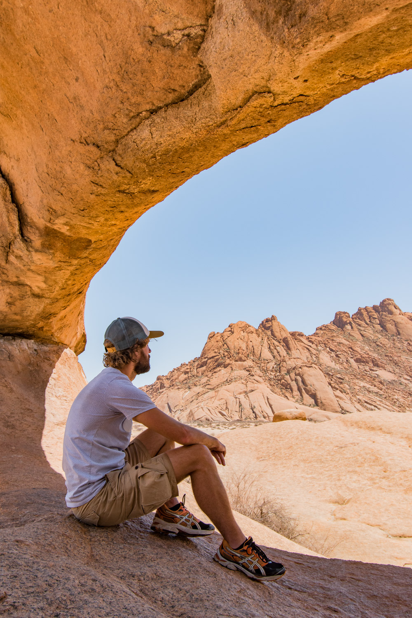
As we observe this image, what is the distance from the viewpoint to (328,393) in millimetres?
29797

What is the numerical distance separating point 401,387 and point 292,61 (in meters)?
37.9

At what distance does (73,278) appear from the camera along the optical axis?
512 centimetres

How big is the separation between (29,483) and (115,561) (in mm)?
1833

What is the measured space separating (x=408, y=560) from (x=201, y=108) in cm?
562

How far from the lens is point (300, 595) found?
6.91 ft

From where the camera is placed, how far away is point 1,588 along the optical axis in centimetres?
115

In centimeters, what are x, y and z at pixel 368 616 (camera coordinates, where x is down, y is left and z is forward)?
(165, -87, 200)

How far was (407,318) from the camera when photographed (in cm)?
4897

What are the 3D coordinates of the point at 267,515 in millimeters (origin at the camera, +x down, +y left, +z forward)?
(3402, -1009, 6172)

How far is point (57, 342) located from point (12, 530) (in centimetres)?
477

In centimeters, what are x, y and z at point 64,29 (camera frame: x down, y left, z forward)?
(-219, 111, 294)

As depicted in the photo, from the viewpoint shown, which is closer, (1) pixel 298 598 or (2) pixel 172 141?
(1) pixel 298 598

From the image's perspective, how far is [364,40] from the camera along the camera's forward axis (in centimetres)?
212

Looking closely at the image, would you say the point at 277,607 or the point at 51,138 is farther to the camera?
the point at 51,138

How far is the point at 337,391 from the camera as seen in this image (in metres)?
30.5

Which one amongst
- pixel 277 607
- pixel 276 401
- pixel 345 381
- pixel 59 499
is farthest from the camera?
pixel 345 381

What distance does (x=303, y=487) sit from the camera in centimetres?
823

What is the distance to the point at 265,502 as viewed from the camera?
666 cm

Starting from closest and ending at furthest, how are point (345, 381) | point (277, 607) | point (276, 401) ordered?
point (277, 607) < point (276, 401) < point (345, 381)

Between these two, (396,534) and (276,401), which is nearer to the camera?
(396,534)

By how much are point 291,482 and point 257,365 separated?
25702mm

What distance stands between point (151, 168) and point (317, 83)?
151 cm
